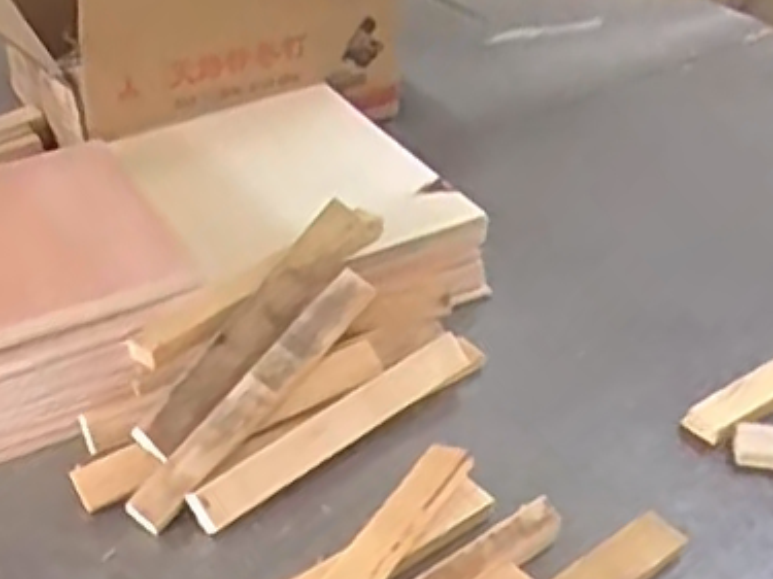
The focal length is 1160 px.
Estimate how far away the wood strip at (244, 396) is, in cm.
96.3
